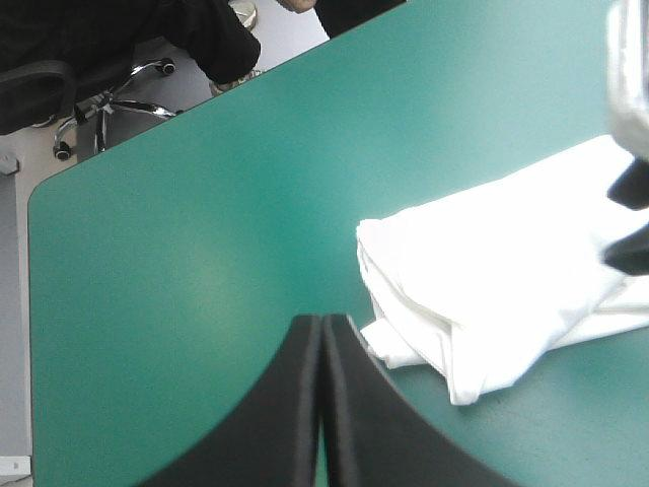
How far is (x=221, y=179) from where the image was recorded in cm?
59.9

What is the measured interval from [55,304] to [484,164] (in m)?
0.503

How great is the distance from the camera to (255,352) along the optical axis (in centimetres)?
48.7

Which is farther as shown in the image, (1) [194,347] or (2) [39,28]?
(2) [39,28]

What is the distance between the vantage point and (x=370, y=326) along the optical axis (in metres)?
0.462

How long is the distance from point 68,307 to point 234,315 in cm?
21.3

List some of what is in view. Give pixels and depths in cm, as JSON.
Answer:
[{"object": "T-shirt", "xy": [497, 285], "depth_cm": 44.4}]

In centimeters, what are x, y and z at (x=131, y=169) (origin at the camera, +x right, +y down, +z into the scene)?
(-24.4, -6.3, 65.0)

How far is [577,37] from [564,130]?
0.118 meters

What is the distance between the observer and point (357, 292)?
0.483 metres

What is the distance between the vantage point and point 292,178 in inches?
22.35

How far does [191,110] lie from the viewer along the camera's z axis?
66.9 cm

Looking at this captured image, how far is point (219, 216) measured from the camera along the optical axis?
0.574 m

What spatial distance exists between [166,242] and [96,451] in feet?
0.724

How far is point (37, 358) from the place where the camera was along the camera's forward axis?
561 mm

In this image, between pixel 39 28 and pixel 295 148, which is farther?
pixel 39 28

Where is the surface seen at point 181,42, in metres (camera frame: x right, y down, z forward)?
(-0.392, -0.497, 1.421)

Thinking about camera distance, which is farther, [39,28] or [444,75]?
[39,28]
